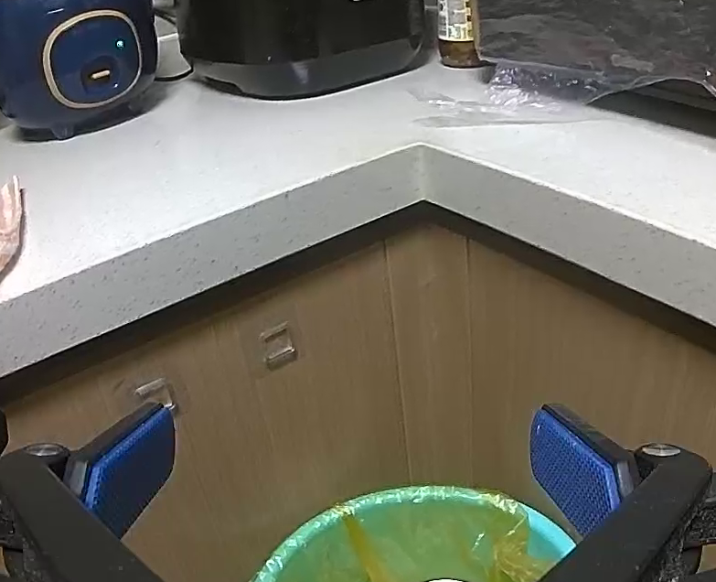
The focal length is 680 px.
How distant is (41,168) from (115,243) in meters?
0.266

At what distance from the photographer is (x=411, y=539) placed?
0.697 meters

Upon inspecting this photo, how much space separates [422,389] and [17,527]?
2.120 ft

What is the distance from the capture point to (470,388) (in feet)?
2.282

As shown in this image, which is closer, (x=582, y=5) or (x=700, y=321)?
(x=700, y=321)

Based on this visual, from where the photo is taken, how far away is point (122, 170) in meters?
0.615

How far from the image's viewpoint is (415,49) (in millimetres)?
812

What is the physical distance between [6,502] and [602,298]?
472mm

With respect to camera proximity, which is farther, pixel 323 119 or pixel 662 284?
pixel 323 119

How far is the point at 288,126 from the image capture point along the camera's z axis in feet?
2.170

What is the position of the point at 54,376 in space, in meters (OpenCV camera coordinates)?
(-0.218, 0.064, 0.453)

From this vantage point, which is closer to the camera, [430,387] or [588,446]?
[588,446]

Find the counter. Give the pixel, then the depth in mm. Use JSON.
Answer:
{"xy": [251, 192], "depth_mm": 520}

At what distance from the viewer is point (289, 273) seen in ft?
1.822

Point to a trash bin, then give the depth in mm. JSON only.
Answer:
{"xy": [406, 540], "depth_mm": 697}

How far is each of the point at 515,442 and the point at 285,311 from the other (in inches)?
10.88

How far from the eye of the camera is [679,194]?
0.450 metres

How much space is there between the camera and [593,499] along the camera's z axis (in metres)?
0.100

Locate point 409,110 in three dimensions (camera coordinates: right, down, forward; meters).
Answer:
(0.052, -0.183, 0.672)
